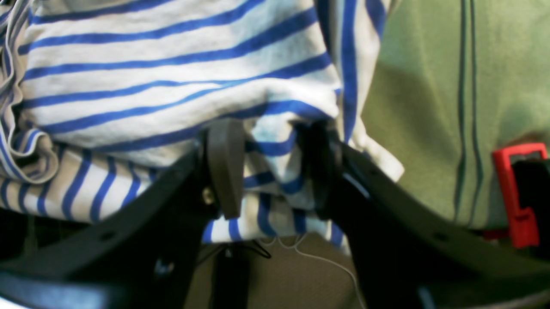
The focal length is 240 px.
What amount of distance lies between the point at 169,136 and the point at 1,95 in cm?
12.0

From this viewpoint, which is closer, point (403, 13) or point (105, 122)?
point (105, 122)

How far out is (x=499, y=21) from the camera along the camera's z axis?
0.473 ft

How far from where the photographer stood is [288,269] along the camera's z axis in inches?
31.89

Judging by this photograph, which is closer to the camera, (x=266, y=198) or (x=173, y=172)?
(x=173, y=172)

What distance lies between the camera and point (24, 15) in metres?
0.155

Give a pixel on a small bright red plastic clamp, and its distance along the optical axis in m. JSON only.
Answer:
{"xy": [508, 185], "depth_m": 0.128}

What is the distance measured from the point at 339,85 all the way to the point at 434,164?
0.268ft

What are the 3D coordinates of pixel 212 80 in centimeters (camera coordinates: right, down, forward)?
(-3.1, -3.8, 11.8)

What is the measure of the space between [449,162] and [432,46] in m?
0.072

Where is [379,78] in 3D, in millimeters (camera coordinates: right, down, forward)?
(64, -47, 146)

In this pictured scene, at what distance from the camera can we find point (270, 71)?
0.365 ft

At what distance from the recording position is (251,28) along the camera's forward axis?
0.365 feet

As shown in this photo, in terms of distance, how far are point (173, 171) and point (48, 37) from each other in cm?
14.6

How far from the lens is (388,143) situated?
0.141 metres

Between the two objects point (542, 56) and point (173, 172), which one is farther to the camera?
point (542, 56)

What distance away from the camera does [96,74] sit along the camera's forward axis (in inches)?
5.45

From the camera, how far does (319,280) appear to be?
79.9 centimetres
